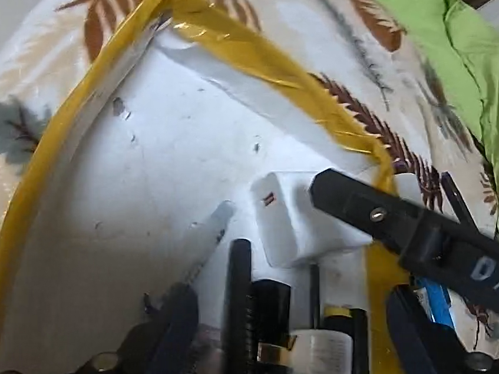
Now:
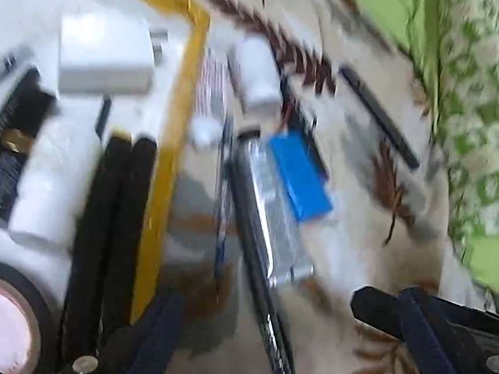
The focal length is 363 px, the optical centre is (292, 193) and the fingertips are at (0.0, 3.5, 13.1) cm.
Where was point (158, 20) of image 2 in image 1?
[339, 159]
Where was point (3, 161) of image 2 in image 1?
out of view
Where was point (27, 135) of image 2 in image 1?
[278, 343]
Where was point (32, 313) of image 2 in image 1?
out of view
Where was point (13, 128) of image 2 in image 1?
[266, 341]
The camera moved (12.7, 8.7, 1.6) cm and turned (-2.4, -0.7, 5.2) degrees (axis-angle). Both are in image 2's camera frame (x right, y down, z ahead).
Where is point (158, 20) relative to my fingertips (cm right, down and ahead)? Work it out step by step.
In image 1: (339, 159)
Lens distortion: too large to triangulate
Estimated depth ≈ 23.0 cm
Right of the camera ≈ -9.7 cm
Down from the camera ≈ -12.6 cm
From the fingertips = (right, down, depth) - fingertips = (-9.7, -12.6, 23.0) - (0.0, 3.5, 13.1) = (-9.7, -16.1, 9.9) cm
Would the fingertips close on that exact spot? no
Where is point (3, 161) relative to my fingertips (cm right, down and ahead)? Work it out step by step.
In image 1: out of view, so can't triangulate
Estimated depth ≈ 12.2 cm
Right of the camera ≈ -12.8 cm
Down from the camera ≈ -1.4 cm
From the fingertips = (right, down, depth) - fingertips = (-12.8, -1.4, 12.2) - (0.0, 3.5, 13.1) = (-12.8, -4.9, -0.9) cm
Would the fingertips close on that exact spot? no
